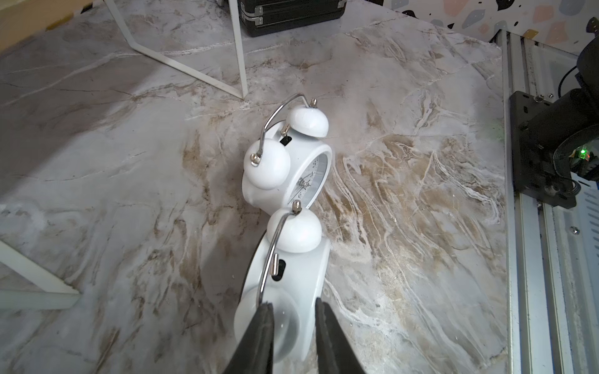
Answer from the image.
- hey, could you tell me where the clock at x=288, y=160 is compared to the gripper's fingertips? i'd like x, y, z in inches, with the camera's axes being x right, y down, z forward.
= (-0.2, -2.9, 2.2)
